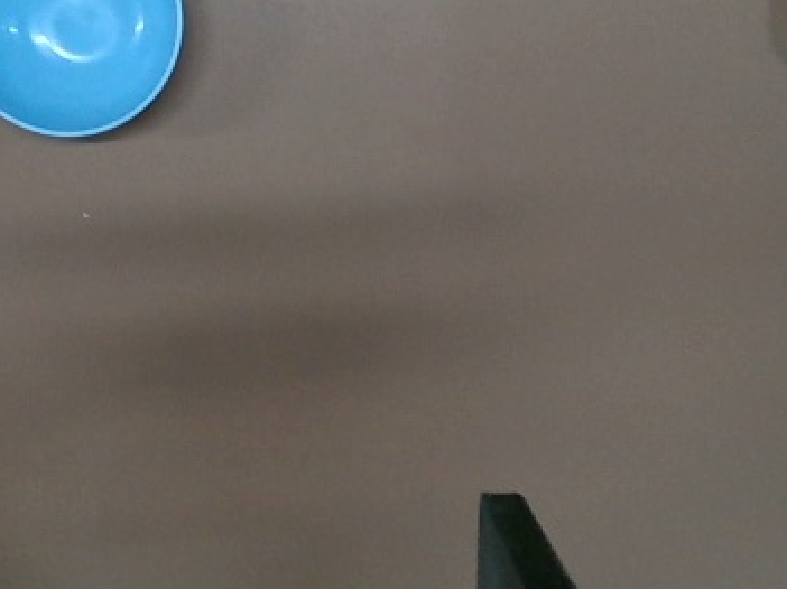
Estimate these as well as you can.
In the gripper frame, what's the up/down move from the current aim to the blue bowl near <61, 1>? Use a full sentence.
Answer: The up/down offset of the blue bowl near <61, 1> from the tool axis, in the gripper's own frame, is 5.6 in up.
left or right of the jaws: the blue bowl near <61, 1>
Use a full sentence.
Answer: Relative to the end effector, the blue bowl near <61, 1> falls on the left.
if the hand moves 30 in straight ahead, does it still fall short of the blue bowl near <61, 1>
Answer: No.
